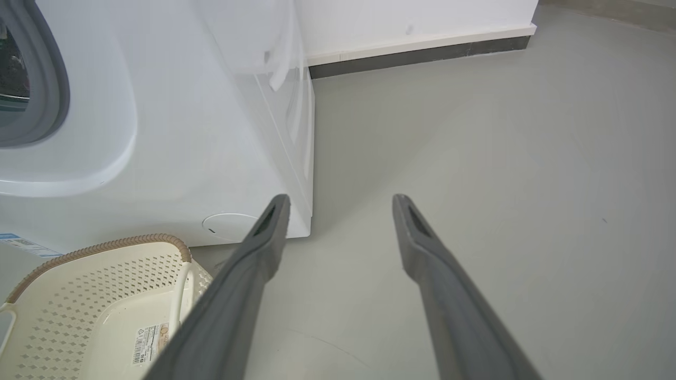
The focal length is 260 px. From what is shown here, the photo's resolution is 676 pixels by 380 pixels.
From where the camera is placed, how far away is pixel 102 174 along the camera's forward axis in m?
0.34

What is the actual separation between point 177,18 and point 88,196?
31.9 cm

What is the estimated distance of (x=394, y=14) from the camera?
2.382ft

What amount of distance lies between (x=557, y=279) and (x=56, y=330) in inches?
32.88

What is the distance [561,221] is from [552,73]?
0.50 m

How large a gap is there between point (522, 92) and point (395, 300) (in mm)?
654

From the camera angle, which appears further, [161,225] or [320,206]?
[320,206]

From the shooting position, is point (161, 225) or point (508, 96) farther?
point (508, 96)

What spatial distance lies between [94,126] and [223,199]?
0.553 ft

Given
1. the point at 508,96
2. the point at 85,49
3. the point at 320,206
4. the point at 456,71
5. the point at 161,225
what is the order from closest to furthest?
the point at 85,49, the point at 161,225, the point at 320,206, the point at 508,96, the point at 456,71

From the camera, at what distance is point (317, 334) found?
16.45 inches

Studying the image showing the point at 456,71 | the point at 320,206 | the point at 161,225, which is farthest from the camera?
the point at 456,71

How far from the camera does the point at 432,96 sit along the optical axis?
730mm

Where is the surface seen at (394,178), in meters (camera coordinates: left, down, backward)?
(-0.131, -0.018, -0.583)

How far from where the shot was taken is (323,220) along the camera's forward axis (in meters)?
0.55

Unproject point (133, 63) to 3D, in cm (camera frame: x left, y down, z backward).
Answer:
(17.0, -10.3, -21.2)

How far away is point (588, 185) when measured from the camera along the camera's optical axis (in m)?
0.50

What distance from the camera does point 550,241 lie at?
44.8cm

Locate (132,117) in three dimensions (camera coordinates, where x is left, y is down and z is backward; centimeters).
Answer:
(20.8, -7.0, -26.0)

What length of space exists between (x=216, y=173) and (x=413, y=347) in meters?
0.38

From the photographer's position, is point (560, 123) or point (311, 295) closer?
point (311, 295)

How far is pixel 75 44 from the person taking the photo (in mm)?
216

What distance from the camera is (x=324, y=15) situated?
730 mm
